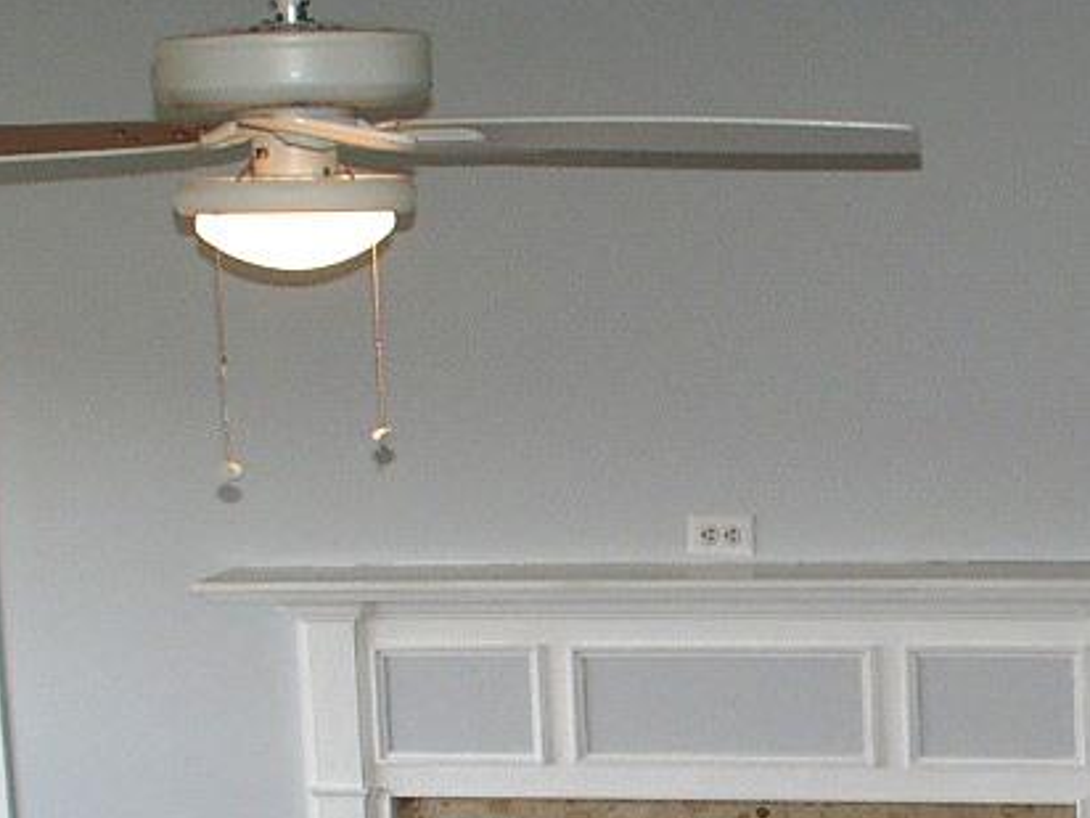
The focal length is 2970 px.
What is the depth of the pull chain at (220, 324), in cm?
338.0
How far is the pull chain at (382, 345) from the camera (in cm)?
338.0
